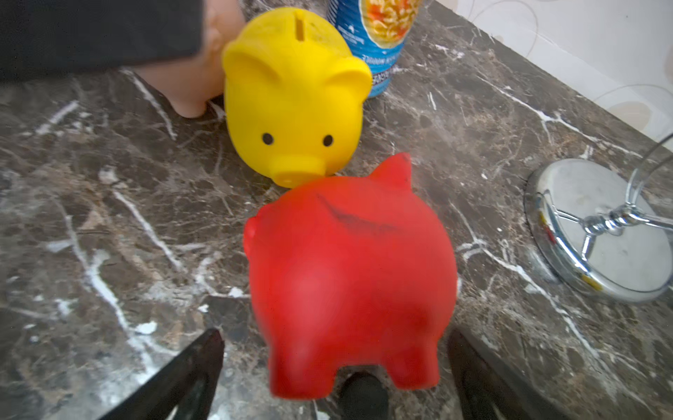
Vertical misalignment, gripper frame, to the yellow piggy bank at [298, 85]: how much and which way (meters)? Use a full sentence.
Measured in the wrist cam image, the yellow piggy bank at [298, 85]'s vertical distance from the end effector's aim line is 0.087 m up.
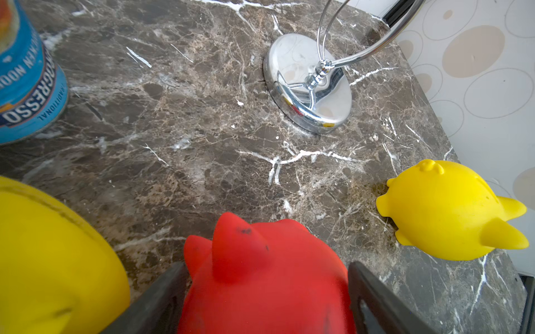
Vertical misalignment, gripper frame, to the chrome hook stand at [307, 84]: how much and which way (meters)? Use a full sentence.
Measured in the wrist cam image, the chrome hook stand's vertical distance from the end effector's aim line is 0.067 m up.
